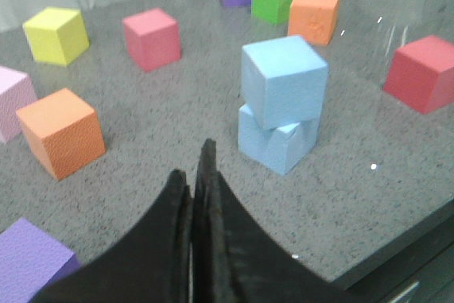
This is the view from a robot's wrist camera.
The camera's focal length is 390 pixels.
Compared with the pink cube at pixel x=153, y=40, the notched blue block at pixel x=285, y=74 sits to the right in the photo.
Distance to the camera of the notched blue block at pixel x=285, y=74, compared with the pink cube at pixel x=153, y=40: closer.
